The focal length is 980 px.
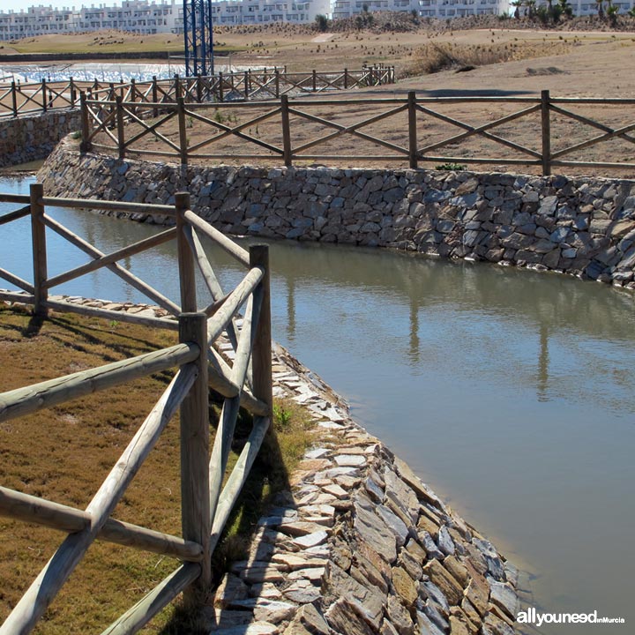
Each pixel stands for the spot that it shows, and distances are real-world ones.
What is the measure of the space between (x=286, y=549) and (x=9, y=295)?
14.9 ft

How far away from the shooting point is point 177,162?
18406mm

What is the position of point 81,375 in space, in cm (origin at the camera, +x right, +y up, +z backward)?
(-82, -20, -341)

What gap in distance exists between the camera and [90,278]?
508 inches

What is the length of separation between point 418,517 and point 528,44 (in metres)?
52.2

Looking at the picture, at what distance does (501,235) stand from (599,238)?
145 cm

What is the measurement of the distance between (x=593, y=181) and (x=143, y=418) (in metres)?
9.20

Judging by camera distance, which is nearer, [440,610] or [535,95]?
[440,610]

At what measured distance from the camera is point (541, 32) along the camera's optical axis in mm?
69875

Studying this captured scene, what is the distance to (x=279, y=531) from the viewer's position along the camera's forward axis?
15.8 ft

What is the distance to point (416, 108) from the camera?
15.2m

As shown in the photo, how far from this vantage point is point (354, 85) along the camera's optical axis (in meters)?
35.8

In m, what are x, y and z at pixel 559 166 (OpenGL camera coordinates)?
(3.44, 2.15, -13.91)

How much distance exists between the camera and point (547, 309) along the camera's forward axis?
1175 centimetres

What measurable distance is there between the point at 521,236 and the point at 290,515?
942cm

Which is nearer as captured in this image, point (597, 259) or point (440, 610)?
point (440, 610)

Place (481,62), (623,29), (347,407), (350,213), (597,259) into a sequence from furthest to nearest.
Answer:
1. (623,29)
2. (481,62)
3. (350,213)
4. (597,259)
5. (347,407)

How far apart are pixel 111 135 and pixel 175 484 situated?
1515cm

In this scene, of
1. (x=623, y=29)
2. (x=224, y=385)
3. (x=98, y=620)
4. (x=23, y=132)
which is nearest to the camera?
(x=98, y=620)

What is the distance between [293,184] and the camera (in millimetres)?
16203

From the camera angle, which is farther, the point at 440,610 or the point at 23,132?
the point at 23,132

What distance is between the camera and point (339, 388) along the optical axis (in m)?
8.98

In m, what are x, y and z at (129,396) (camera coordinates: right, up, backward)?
(-1.21, -0.51, -6.27)
